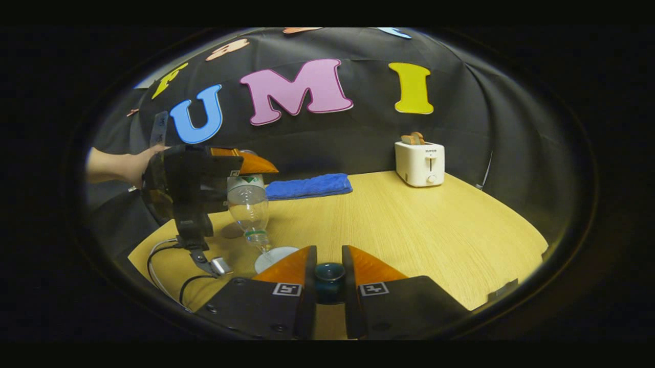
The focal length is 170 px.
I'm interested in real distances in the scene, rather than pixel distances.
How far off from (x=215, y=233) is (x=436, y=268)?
1.780 ft

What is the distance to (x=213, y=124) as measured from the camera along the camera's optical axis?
0.541 m

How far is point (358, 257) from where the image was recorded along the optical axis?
11.7cm

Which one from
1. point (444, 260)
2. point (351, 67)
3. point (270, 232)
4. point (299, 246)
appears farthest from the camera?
point (351, 67)

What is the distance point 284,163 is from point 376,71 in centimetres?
58.1

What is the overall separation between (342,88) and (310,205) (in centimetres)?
49.7

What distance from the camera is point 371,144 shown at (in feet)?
2.056

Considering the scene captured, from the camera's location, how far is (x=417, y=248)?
0.245 m

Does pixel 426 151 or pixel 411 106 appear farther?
pixel 411 106

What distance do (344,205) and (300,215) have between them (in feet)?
0.425

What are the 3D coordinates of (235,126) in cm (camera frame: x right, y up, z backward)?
(-38.9, 29.4, -55.8)

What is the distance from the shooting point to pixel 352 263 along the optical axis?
0.107m

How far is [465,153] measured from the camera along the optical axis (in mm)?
599

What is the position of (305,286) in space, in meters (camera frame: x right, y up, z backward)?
(-0.013, -0.064, -0.077)

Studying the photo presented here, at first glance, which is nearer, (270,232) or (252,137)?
(270,232)

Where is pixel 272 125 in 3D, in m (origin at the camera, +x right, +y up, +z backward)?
(-0.221, 0.282, -0.575)

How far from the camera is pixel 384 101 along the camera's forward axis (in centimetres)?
52.5

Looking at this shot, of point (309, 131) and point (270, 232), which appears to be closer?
point (270, 232)

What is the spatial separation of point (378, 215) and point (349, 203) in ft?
0.364

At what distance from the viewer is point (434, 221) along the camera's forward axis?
30.4cm

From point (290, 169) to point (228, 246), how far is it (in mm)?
446

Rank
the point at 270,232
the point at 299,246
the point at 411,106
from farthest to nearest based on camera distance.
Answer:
the point at 411,106
the point at 270,232
the point at 299,246

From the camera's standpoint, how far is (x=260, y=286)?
0.221 ft
